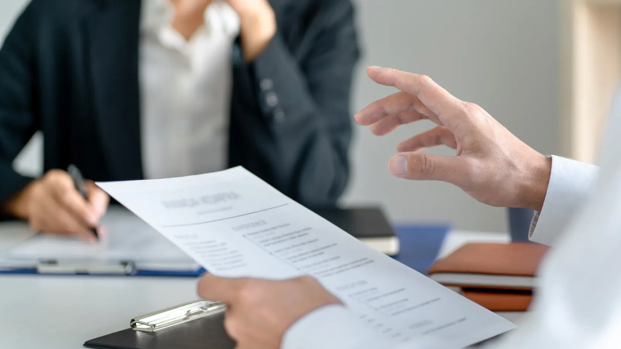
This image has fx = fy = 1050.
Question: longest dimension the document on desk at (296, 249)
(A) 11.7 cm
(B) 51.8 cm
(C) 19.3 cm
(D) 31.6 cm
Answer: D

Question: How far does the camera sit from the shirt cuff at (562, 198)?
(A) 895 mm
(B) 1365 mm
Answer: A

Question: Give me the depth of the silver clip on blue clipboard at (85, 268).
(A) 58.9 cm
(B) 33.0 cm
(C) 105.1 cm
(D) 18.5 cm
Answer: C

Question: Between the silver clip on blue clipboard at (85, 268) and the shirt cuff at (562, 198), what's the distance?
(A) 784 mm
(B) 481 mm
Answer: B

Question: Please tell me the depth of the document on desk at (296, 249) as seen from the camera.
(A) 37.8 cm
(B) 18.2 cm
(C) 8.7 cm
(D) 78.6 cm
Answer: D

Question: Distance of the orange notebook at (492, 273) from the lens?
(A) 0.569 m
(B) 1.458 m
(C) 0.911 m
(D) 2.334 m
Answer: C

